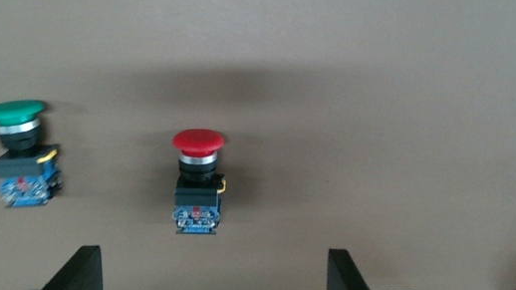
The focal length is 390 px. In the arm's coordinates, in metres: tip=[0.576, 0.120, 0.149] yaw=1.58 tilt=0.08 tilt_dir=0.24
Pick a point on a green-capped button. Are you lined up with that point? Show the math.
Green-capped button: at (18, 112)
Going straight down, the gripper lands at: (224, 154)
Error right in the picture: about -0.148 m
Error up in the picture: about 0.042 m
Picture right, in the arm's axes = (cos(yaw), sin(yaw)) = (cos(1.58), sin(1.58)) = (-0.009, 1.000)
Picture up, in the arm's axes = (-sin(yaw), cos(yaw)) = (-1.000, -0.009)
Move = error right * picture right + error up * picture up = -0.148 * (-0.009, 1.000) + 0.042 * (-1.000, -0.009) = (-0.041, -0.148) m
Goal = tip + move = (0.576, 0.120) + (-0.041, -0.148) = (0.535, -0.028) m
Length of the move = sqrt((-0.041)^2 + (-0.148)^2) = 0.154 m
Lined up (within 0.02 m)? 0.154 >= 0.02, so no
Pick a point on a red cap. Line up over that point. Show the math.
Red cap: at (195, 142)
Going straight down, the gripper lands at: (224, 154)
Error right in the picture: about -0.021 m
Error up in the picture: about 0.017 m
Picture right, in the arm's axes = (cos(yaw), sin(yaw)) = (cos(1.58), sin(1.58)) = (-0.009, 1.000)
Picture up, in the arm's axes = (-sin(yaw), cos(yaw)) = (-1.000, -0.009)
Move = error right * picture right + error up * picture up = -0.021 * (-0.009, 1.000) + 0.017 * (-1.000, -0.009) = (-0.017, -0.021) m
Goal = tip + move = (0.576, 0.120) + (-0.017, -0.021) = (0.559, 0.099) m
Length of the move = sqrt((-0.017)^2 + (-0.021)^2) = 0.027 m
Lined up already (within 0.02 m)? 0.027 >= 0.02, so no
